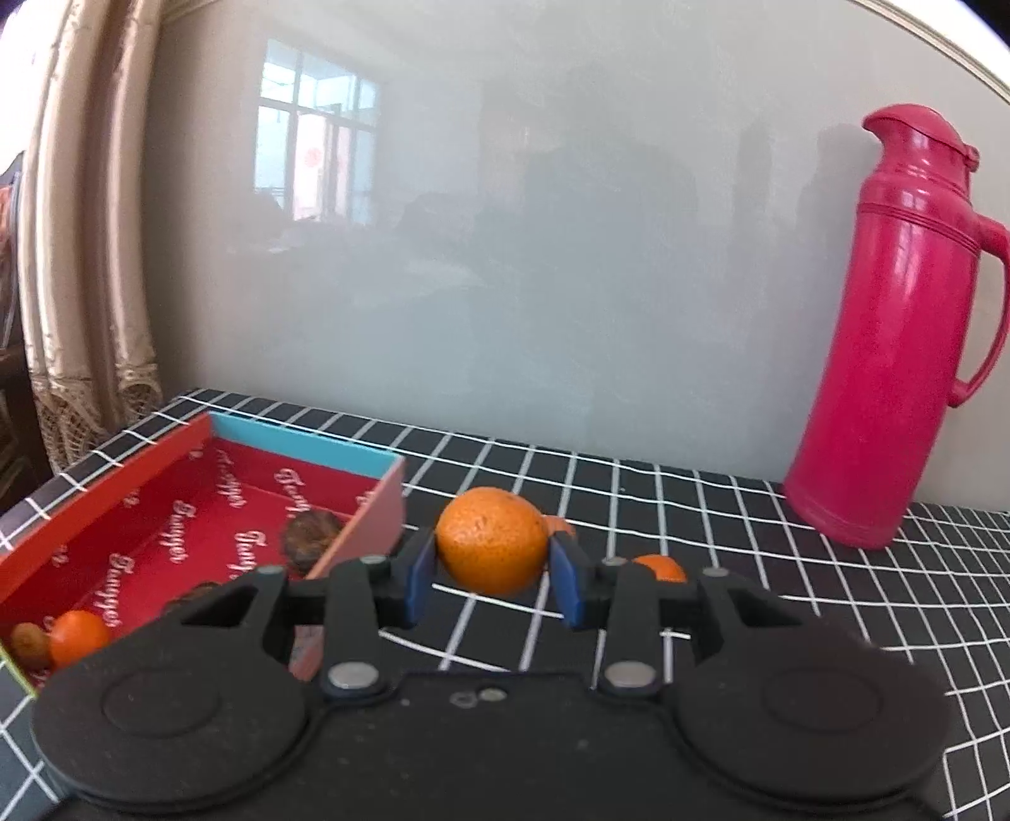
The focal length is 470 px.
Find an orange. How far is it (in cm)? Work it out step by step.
Pixel: (489, 534)
Edges: (491, 487), (491, 594)
Size in the image = 594 - 487 = 107 px
Real size ≈ 3.0 cm
Depth = focal length × real size / size in the image = 470 × 3.0 / 107 = 13.2 cm
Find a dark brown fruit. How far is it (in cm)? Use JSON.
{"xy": [307, 537], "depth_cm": 25.3}
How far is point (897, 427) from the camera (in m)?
0.276
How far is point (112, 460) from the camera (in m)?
0.329
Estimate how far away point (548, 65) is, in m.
0.328
